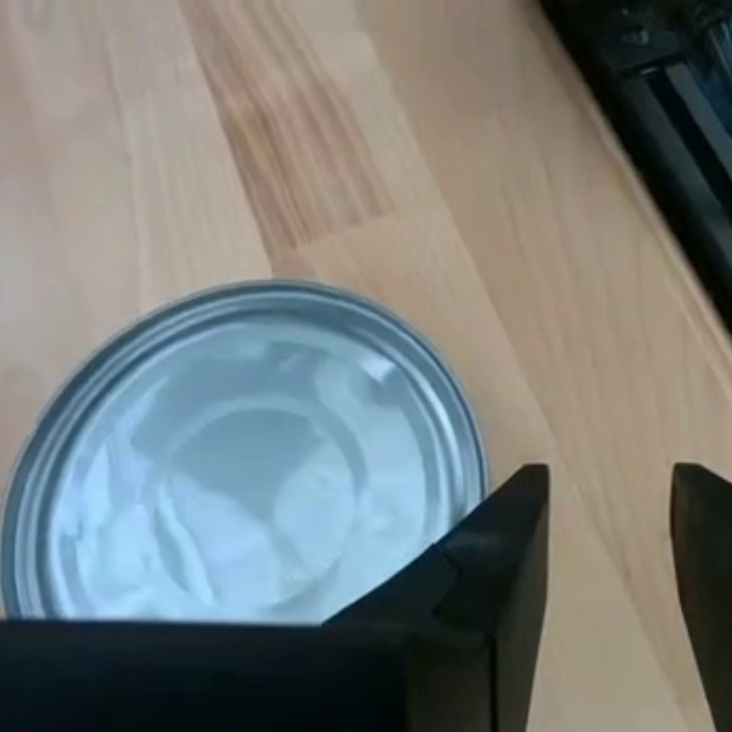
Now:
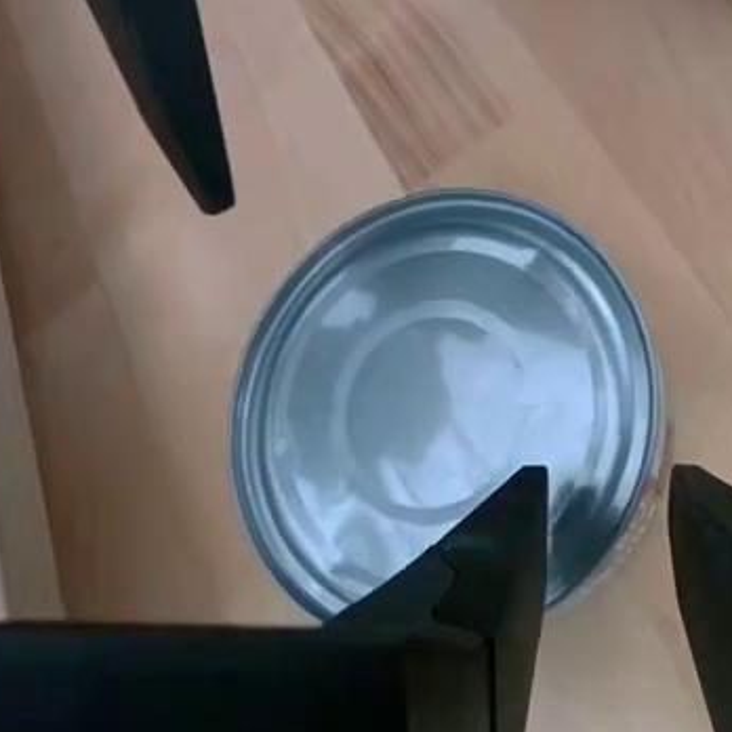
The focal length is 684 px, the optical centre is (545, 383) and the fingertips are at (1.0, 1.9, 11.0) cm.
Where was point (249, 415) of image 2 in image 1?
[35, 480]
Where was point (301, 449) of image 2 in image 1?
[94, 527]
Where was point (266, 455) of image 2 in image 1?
[48, 525]
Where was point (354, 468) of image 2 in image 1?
[155, 555]
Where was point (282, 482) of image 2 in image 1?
[63, 557]
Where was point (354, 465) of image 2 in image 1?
[155, 552]
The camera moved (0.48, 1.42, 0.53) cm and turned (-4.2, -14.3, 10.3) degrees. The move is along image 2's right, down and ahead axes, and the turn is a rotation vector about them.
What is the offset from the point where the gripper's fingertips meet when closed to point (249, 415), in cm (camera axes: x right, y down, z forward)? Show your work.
Same point in image 1: (35, 480)
Lens distortion: small
Without the rotation = (35, 480) rotated by (4.2, 14.3, -10.3) degrees = (283, 483)
Disparity in y = 483 − 415 = 68 px
Pixels from centre = 483 − 383 = 100 px
Depth = (focal length × move down − pixels from centre × move ahead) ÷ disparity = (684 × 1.42 − 100 × 0.53) ÷ 68 = (971.28 − 53) ÷ 68 = 918.28 ÷ 68 = 13.5 cm
Right of the camera = (x − centre x) × depth ÷ focal length = (249 − 545) × 13.5 ÷ 684 = -5.8 cm
Down from the camera = (y − centre y) × depth ÷ focal length = (415 − 383) × 13.5 ÷ 684 = 0.6 cm
Offset = (right, down, depth) − fingertips = (-5.8, 0.6, 13.5) − (1.0, 1.9, 11.0) = (-6.8, -1.3, 2.5) cm
Between the fingers? no
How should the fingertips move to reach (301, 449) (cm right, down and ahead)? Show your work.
Same point in image 1: (94, 527)
Lens distortion: small
Without the rotation = (94, 527) rotated by (4.2, 14.3, -10.3) degrees = (335, 516)
Disparity in y = 516 − 449 = 67 px
Pixels from centre = 516 − 383 = 133 px
Depth = (focal length × move down − pixels from centre × move ahead) ÷ disparity = (684 × 1.42 − 133 × 0.53) ÷ 67 = (971.28 − 70.49) ÷ 67 = 900.79 ÷ 67 = 13.4 cm
Right of the camera = (x − centre x) × depth ÷ focal length = (301 − 545) × 13.4 ÷ 684 = -4.8 cm
Down from the camera = (y − centre y) × depth ÷ focal length = (449 − 383) × 13.4 ÷ 684 = 1.3 cm
Offset = (right, down, depth) − fingertips = (-4.8, 1.3, 13.4) − (1.0, 1.9, 11.0) = (-5.8, -0.6, 2.4) cm
Between the fingers? no
